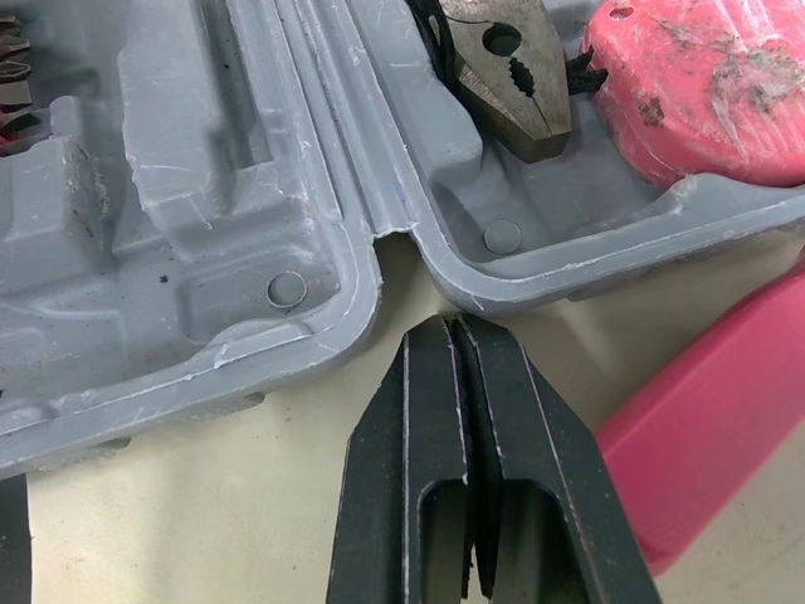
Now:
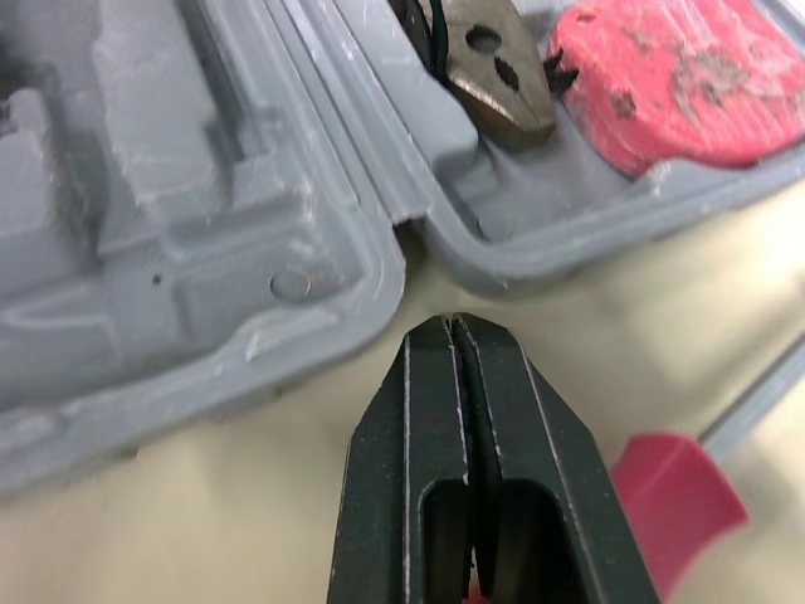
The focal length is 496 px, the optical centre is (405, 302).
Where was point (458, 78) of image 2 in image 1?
[469, 82]
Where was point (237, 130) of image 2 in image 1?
[248, 133]
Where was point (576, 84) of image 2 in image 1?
[605, 86]
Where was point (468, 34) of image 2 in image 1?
[485, 34]
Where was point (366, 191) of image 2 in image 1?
[355, 204]
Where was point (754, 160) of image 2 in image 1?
[801, 177]
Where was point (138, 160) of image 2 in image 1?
[146, 168]
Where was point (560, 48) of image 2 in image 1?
[590, 46]
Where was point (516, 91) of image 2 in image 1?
[529, 96]
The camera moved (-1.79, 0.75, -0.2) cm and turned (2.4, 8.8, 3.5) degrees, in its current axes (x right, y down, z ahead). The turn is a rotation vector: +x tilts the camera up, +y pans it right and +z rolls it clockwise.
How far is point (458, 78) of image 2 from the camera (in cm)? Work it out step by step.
Same point in image 1: (469, 82)
Lens distortion: small
With the camera's turn undone = (469, 82) rotated by (-2.4, -8.8, -3.5) degrees = (379, 107)
Disparity in x = 379 - 458 = -79 px
Pixels from centre = 379 - 405 = -26 px
Depth = (focal length * move right - pixels from centre * move ahead) / disparity = (496 * (-1.79) - (-26) * (-0.2)) / (-79) = (-887.84 - 5.2) / (-79) = -893.04 / (-79) = 11.3 cm
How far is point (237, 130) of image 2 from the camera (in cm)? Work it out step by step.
Same point in image 1: (248, 133)
Lens distortion: small
With the camera's turn undone = (248, 133) rotated by (-2.4, -8.8, -3.5) degrees = (152, 158)
Disparity in x = 152 - 237 = -85 px
Pixels from centre = 152 - 405 = -253 px
Depth = (focal length * move right - pixels from centre * move ahead) / disparity = (496 * (-1.79) - (-253) * (-0.2)) / (-85) = (-887.84 - 50.6) / (-85) = -938.44 / (-85) = 11.0 cm
